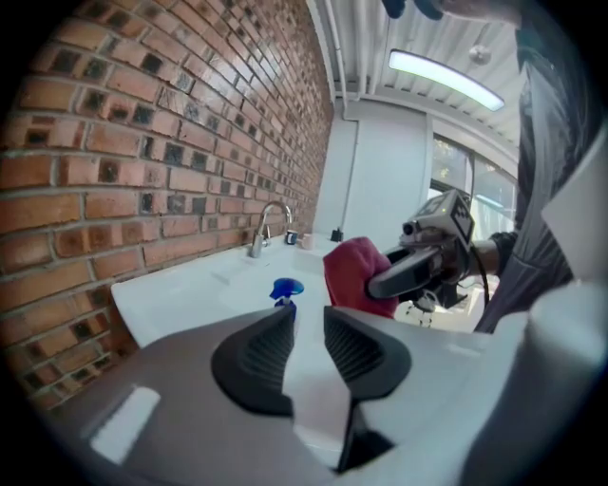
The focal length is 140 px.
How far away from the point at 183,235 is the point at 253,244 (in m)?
0.295

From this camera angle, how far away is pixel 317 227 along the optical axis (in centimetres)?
198.4

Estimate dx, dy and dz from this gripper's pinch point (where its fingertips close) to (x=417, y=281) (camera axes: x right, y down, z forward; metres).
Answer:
(0.120, -0.006, 0.026)

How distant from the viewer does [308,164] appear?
121.3 centimetres

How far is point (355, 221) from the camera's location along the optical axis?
1.832m

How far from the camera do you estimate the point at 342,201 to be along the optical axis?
1.850 metres

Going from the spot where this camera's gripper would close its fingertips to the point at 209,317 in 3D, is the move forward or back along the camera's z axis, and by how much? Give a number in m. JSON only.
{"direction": "forward", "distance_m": 0.153}

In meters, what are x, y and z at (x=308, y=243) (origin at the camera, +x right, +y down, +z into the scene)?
(0.019, 0.024, 0.948)

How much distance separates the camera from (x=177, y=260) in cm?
32.2

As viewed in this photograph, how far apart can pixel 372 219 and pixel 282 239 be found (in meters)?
1.332

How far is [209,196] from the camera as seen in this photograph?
386 millimetres

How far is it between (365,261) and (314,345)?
334 mm

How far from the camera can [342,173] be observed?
5.878 ft

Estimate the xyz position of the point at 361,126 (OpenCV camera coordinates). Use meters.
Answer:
(0.777, -1.574, 1.610)

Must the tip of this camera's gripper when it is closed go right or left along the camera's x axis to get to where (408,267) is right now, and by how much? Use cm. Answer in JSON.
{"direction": "right", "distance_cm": 10.6}

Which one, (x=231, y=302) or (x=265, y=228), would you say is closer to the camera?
(x=231, y=302)

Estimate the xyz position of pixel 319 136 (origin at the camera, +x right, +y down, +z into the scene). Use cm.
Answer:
(15.0, -108.8, 130.7)

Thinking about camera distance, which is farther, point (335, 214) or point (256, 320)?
point (335, 214)

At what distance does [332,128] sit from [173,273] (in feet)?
7.603

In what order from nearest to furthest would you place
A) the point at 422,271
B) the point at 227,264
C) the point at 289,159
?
1. the point at 422,271
2. the point at 227,264
3. the point at 289,159

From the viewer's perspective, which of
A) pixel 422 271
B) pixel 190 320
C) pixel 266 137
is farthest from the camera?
pixel 266 137

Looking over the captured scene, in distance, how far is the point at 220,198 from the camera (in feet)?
1.420

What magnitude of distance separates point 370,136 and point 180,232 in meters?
2.255

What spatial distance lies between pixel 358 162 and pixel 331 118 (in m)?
0.724

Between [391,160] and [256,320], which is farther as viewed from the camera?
[391,160]

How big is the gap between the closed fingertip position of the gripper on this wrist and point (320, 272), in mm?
770

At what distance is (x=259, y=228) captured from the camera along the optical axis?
59.1 cm
